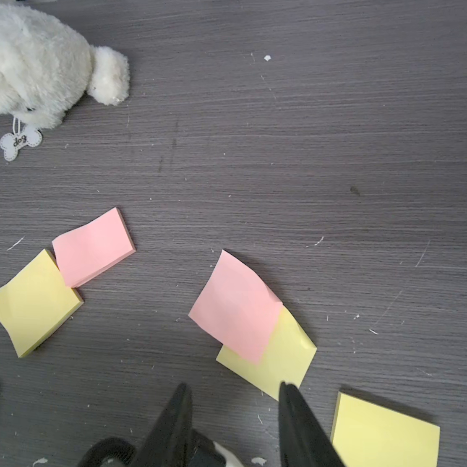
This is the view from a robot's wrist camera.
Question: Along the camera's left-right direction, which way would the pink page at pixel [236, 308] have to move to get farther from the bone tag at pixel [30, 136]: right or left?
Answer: right

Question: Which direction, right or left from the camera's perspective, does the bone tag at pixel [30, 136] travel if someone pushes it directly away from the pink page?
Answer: left

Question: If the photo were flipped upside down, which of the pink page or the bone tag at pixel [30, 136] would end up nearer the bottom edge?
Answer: the bone tag

